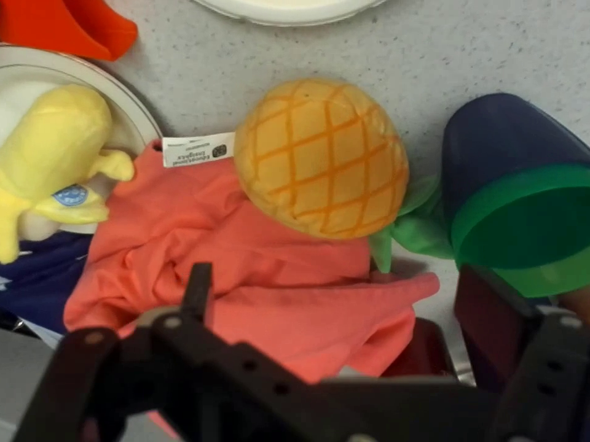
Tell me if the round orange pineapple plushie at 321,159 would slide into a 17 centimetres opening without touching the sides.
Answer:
Yes.
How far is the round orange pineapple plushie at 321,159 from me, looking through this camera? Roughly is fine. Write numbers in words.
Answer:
Twenty-two centimetres.
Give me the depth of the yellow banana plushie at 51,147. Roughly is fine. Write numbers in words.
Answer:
Twenty-five centimetres.
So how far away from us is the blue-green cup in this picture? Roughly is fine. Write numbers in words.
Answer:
Twenty-two centimetres.
